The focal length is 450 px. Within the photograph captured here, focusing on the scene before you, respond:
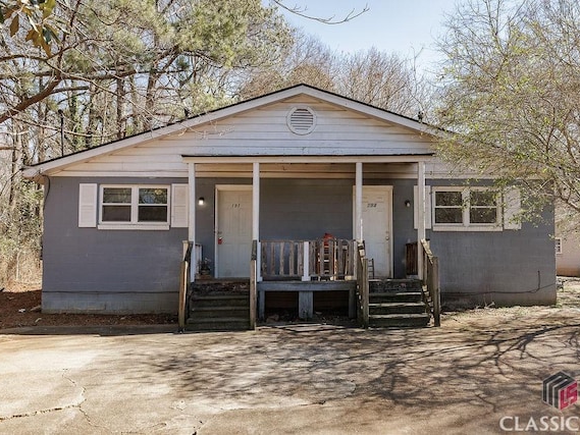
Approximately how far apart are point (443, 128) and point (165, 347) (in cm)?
639

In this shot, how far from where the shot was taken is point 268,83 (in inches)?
665

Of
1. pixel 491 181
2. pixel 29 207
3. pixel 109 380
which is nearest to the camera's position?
pixel 109 380

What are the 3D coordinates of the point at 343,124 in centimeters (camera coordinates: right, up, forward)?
(117, 204, 991)

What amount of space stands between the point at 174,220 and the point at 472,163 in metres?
6.25

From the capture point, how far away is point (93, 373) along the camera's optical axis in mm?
5482

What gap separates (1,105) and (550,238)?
1207 cm

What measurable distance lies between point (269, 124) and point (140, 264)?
4.16m

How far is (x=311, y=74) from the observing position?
21248 mm

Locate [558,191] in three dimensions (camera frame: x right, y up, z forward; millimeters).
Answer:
(4351, 431, 7220)

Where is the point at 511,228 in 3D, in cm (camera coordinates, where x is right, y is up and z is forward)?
(489, -25, 987)

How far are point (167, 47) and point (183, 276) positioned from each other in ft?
19.6

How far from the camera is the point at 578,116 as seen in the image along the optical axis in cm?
679

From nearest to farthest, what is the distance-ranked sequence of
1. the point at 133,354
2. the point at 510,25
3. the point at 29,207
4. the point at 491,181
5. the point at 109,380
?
the point at 109,380, the point at 133,354, the point at 510,25, the point at 491,181, the point at 29,207

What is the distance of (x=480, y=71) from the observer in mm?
7909

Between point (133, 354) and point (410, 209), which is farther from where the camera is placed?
point (410, 209)

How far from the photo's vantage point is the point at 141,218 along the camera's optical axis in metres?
10.0

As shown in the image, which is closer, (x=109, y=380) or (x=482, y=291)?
(x=109, y=380)

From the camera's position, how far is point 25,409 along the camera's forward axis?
14.1 feet

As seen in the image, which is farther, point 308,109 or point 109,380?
point 308,109

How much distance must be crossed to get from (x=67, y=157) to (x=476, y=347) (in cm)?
865

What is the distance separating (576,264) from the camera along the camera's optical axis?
23.3 metres

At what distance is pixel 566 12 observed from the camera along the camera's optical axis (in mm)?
6955
